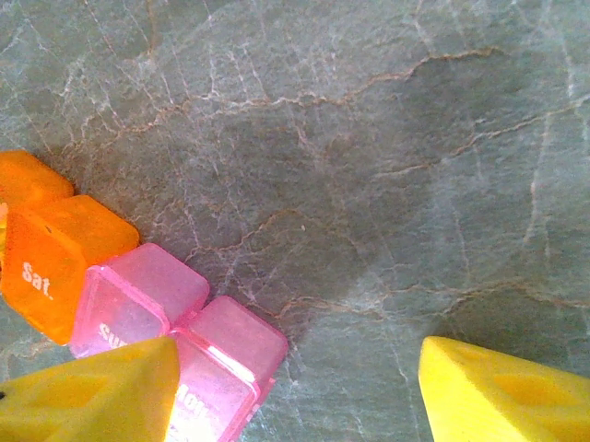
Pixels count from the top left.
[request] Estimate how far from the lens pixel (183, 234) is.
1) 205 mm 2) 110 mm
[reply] 2
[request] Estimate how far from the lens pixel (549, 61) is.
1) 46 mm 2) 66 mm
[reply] 2
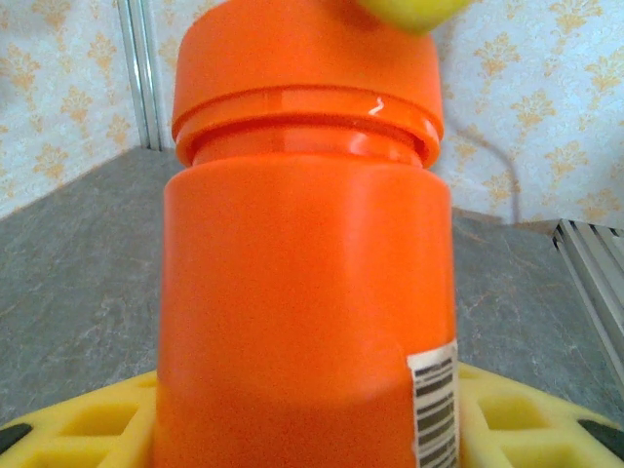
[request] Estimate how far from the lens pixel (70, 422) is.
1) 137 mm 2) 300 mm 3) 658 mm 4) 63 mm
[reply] 4
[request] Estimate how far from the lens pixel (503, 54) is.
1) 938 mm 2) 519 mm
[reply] 2
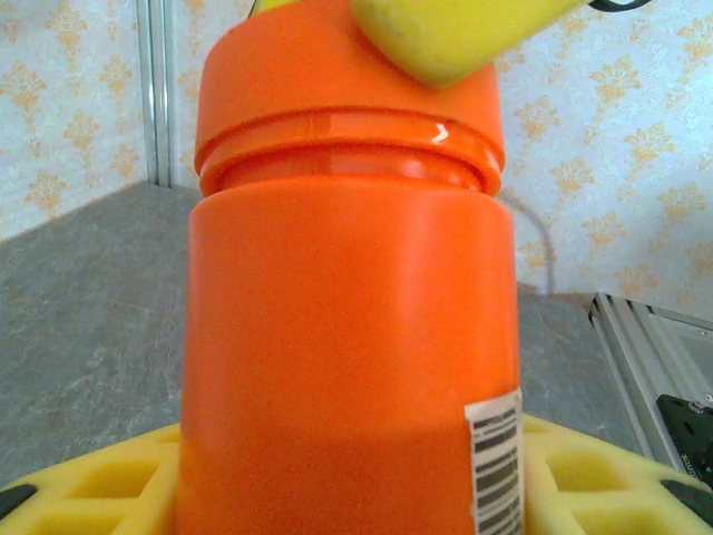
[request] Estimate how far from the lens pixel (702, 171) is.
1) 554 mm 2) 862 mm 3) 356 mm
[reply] 1
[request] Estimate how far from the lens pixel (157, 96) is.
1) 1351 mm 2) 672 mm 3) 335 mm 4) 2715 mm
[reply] 2
